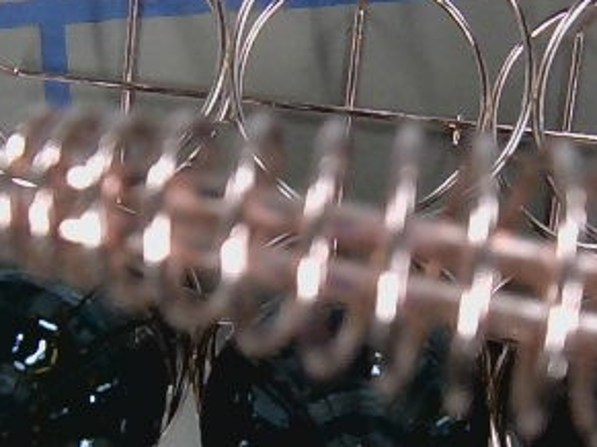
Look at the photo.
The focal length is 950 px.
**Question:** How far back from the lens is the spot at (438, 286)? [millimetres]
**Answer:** 162 mm

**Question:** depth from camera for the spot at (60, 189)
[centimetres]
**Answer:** 18.1 cm

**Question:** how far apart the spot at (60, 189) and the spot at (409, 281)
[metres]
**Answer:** 0.069 m

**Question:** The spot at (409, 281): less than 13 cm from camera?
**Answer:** no

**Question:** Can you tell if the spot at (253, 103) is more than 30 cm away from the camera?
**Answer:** yes

